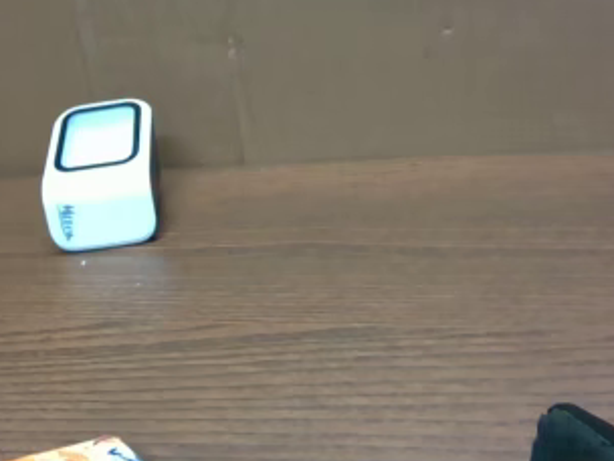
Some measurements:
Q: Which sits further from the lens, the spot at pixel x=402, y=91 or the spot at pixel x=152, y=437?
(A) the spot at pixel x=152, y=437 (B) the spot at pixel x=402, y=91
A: B
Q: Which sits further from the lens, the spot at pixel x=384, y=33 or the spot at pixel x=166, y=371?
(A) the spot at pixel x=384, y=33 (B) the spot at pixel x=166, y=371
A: A
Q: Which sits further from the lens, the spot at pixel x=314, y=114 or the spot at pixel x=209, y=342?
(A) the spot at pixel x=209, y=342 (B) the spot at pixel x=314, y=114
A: B
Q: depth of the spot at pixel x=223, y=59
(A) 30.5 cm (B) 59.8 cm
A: B
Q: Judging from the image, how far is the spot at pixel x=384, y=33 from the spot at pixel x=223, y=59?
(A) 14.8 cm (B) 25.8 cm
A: A
